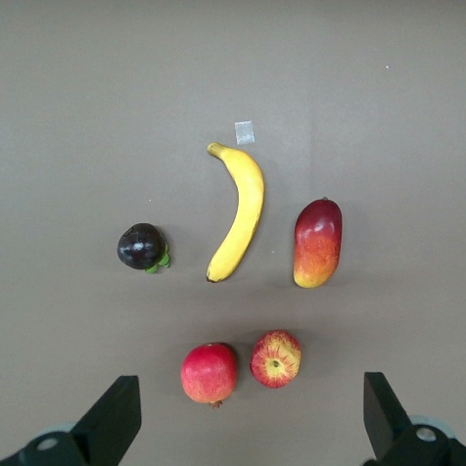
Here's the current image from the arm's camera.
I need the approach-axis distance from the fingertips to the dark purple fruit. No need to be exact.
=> Ignoring sideways offset, the dark purple fruit is ahead of the fingertips along the approach axis by 329 millimetres.
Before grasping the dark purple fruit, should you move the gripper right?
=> No.
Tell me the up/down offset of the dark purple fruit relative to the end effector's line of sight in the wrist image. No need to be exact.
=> In the wrist camera image, the vertical offset of the dark purple fruit from the gripper's pointing line is 21 millimetres up.
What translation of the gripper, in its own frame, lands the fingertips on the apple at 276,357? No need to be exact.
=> Using the gripper's own axes, the move from the fingertips to the apple at 276,357 is 8 millimetres to the right, 122 millimetres down and 324 millimetres forward.
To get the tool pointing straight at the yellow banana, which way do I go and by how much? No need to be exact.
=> Aiming the tool tip at the yellow banana without moving forward requires 37 millimetres to the left and 125 millimetres up.
